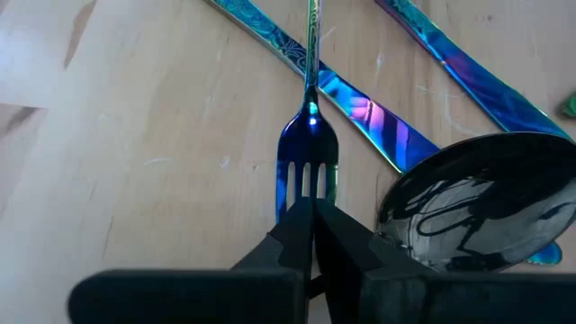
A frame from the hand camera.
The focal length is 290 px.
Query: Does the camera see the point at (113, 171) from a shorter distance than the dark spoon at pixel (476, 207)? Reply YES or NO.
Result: NO
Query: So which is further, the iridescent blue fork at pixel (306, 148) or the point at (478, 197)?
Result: That's the iridescent blue fork at pixel (306, 148).
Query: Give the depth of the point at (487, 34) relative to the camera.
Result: The point at (487, 34) sits about 144 mm away.
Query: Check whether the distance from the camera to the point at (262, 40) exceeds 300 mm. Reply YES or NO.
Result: NO
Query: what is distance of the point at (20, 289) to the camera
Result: 105 mm or so.
